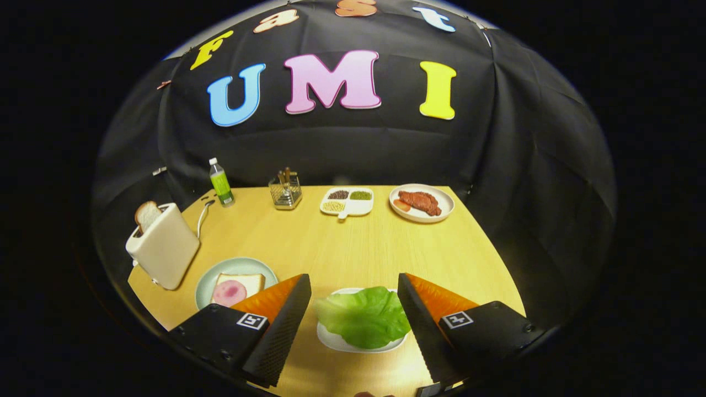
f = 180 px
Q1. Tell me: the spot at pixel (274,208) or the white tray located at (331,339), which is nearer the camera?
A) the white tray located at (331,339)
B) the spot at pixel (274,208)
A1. A)

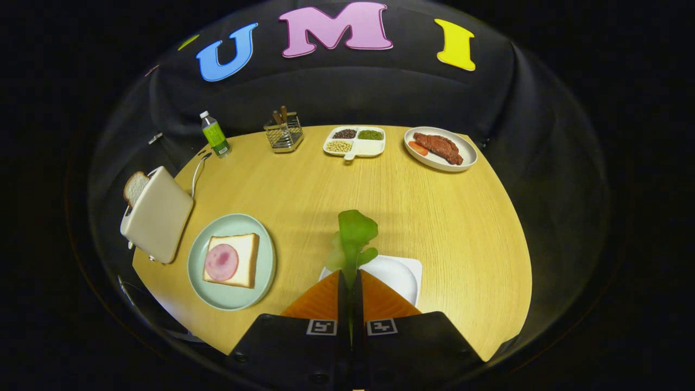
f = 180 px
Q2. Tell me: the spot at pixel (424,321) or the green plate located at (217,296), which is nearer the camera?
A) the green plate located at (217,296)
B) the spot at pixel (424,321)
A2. B)

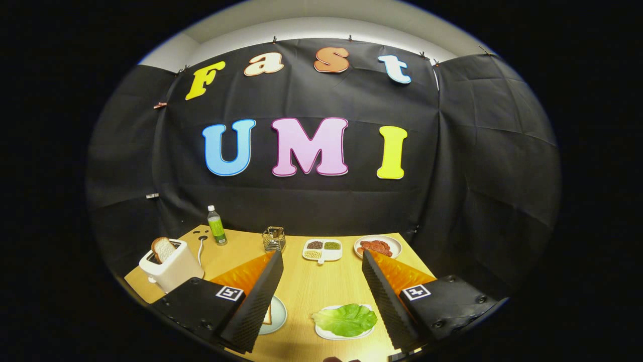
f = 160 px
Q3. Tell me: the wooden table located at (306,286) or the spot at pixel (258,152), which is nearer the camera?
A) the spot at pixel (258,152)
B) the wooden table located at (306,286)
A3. B)

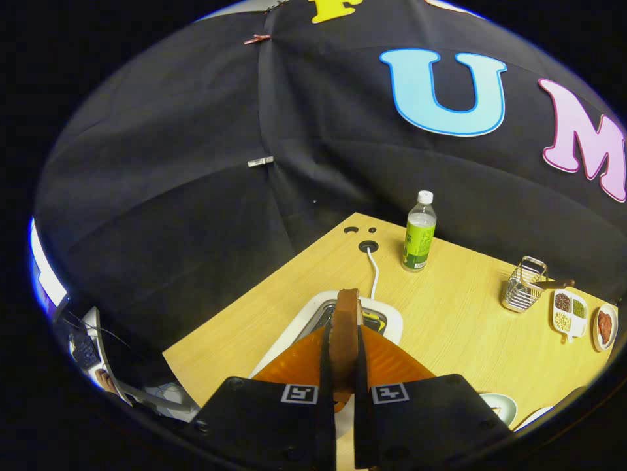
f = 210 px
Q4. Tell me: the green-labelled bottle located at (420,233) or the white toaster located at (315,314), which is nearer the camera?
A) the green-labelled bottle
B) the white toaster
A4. B)

